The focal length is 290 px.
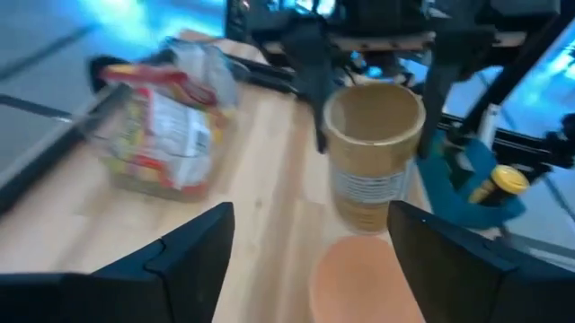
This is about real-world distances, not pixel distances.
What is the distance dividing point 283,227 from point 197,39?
0.600 m

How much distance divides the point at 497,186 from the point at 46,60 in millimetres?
2583

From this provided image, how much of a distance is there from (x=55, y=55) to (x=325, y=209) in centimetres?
244.6

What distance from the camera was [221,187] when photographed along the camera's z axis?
45.6 centimetres

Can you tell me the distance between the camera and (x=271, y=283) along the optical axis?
0.367 metres

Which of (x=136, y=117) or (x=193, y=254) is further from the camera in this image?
(x=136, y=117)

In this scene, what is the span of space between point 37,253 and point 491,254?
440mm

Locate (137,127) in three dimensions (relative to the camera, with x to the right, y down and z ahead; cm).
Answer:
(-20.9, -5.0, 39.7)

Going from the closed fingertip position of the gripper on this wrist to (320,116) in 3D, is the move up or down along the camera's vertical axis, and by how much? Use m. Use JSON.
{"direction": "up", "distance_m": 0.051}

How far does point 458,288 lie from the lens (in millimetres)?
70

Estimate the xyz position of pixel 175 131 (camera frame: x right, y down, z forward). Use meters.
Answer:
(-0.148, -0.043, 0.379)

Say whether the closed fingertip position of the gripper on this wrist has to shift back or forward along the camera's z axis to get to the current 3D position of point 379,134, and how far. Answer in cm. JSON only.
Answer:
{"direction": "forward", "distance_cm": 8.2}

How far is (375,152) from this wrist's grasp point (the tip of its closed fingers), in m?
0.071

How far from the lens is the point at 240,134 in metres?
0.552

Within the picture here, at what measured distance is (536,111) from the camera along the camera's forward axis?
2801 mm

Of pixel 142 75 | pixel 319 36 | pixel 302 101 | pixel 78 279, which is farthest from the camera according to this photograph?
pixel 302 101

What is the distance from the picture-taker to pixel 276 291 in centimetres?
36.2

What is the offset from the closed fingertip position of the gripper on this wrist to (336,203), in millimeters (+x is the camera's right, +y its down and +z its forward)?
(26, 10, 111)

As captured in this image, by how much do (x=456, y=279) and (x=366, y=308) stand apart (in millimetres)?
329

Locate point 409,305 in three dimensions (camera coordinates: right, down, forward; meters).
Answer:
(0.143, 0.168, 0.344)

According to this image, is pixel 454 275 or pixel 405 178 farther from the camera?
pixel 405 178

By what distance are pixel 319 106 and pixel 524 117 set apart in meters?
3.297

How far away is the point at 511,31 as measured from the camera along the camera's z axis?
0.171m

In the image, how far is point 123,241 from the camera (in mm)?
365

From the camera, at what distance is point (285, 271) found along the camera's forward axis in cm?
38.2

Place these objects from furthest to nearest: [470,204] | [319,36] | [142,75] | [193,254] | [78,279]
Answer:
1. [470,204]
2. [142,75]
3. [319,36]
4. [193,254]
5. [78,279]

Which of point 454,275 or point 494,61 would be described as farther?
point 494,61
